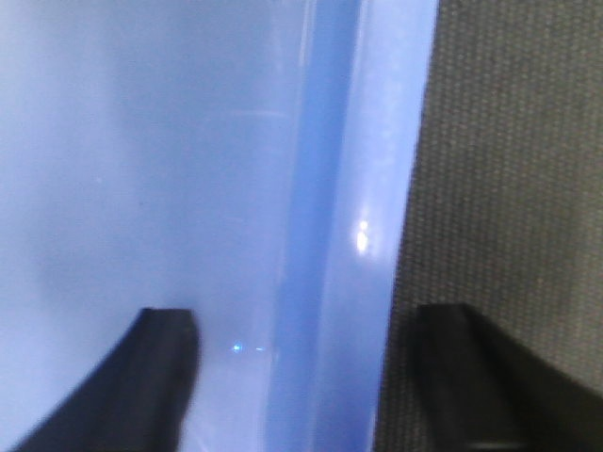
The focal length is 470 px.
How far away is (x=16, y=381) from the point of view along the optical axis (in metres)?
0.122

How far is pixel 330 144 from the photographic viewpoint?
0.106 metres

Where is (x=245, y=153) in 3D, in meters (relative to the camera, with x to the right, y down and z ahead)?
(-0.014, -0.014, 0.113)

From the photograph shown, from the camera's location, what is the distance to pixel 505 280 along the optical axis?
0.116 metres

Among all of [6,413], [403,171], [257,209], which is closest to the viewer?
[403,171]

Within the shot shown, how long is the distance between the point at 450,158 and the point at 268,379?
7.3 centimetres

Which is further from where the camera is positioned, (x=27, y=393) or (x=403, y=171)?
(x=27, y=393)

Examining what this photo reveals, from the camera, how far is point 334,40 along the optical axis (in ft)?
0.333

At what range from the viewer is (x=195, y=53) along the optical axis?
0.110 m

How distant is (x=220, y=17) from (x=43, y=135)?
1.99 inches

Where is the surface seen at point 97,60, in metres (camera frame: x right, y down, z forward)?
(-0.048, -0.035, 0.110)

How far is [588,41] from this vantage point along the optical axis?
0.106 meters

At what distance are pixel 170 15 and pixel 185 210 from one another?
46 millimetres

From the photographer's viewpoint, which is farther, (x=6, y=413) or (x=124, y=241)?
(x=6, y=413)

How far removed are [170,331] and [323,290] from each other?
0.035 metres

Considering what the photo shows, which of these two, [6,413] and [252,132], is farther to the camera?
[6,413]

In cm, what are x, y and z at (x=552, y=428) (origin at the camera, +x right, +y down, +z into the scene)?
(3.5, 3.0, 6.5)

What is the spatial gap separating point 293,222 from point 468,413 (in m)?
0.058

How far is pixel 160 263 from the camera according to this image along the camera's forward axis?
4.69 inches

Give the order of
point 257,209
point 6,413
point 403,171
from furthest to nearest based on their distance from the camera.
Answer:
1. point 6,413
2. point 257,209
3. point 403,171

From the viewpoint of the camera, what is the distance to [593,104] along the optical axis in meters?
0.108

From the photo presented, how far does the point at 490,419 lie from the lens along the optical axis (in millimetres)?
75

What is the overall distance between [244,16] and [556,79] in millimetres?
72
